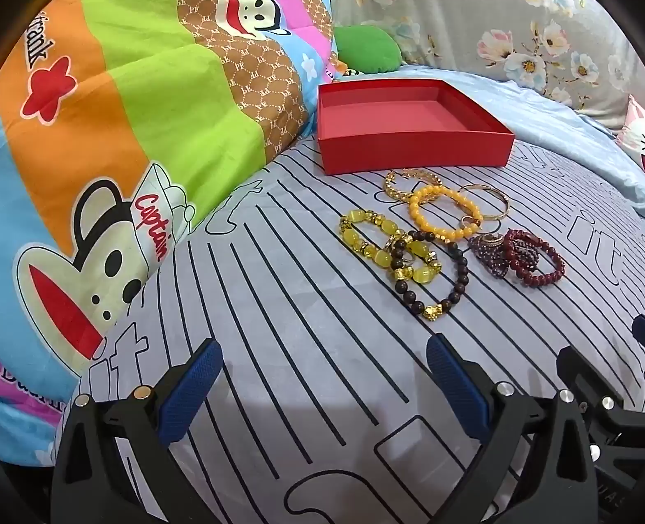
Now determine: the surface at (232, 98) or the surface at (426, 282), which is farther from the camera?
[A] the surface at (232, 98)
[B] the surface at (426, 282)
A
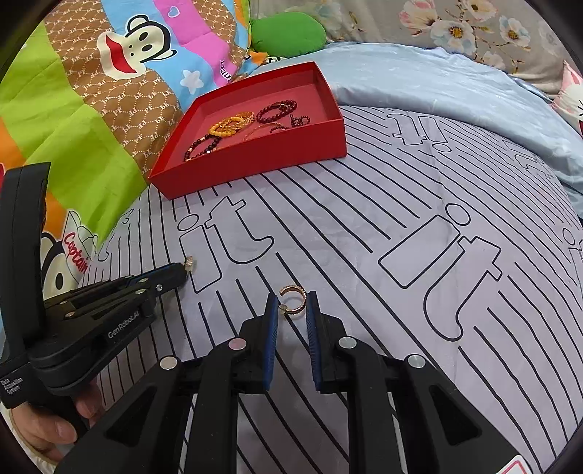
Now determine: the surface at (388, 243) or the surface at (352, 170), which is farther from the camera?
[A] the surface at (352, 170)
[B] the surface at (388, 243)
A
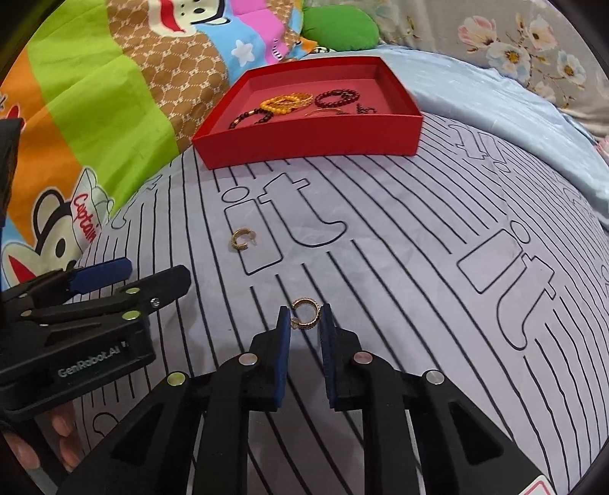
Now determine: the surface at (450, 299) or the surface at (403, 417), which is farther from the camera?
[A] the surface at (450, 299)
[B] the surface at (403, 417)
A
